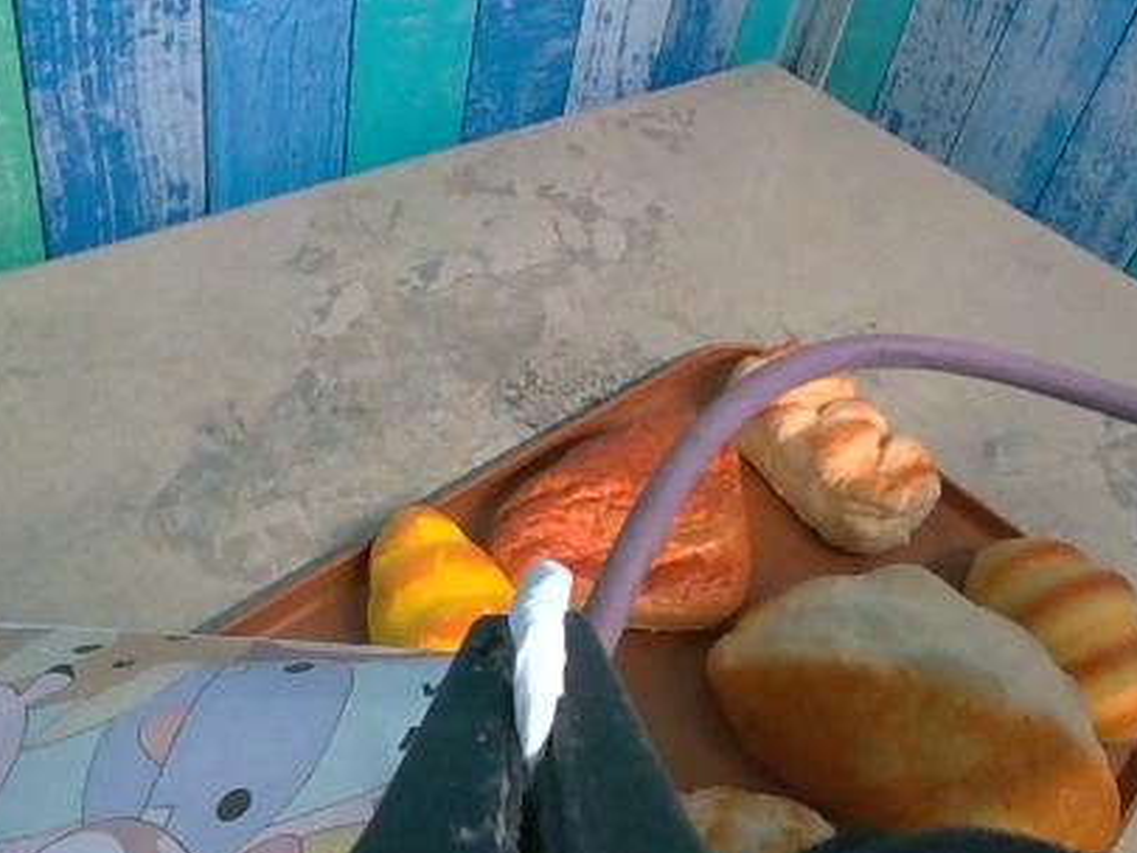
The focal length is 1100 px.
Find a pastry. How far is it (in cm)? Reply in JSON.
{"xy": [905, 708], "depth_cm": 37.9}
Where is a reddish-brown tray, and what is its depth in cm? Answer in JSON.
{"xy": [321, 604], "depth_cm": 43.4}
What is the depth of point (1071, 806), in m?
0.38
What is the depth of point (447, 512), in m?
0.48
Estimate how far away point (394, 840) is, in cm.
6.0
